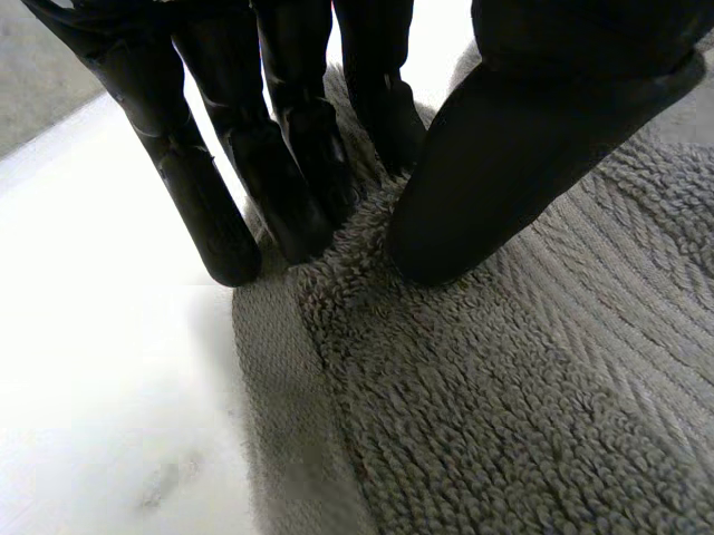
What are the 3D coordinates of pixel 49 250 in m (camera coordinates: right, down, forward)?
(-0.229, -0.016, 0.323)

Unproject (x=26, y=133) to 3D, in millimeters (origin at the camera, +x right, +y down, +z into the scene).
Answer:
(-413, -172, 541)

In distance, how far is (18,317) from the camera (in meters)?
0.274

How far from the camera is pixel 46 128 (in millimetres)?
549

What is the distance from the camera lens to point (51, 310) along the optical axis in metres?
0.264

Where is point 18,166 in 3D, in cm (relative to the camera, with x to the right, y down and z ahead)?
(-38.6, -11.9, 49.3)

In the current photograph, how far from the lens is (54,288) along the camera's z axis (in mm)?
282

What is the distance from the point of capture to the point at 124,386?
19.6 centimetres

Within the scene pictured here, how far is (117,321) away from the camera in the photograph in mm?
230

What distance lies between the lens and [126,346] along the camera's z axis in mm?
214

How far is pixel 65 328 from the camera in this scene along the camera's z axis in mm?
245

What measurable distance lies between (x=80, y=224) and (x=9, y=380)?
0.140 meters

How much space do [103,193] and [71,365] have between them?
0.186 metres

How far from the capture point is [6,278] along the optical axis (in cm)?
31.8
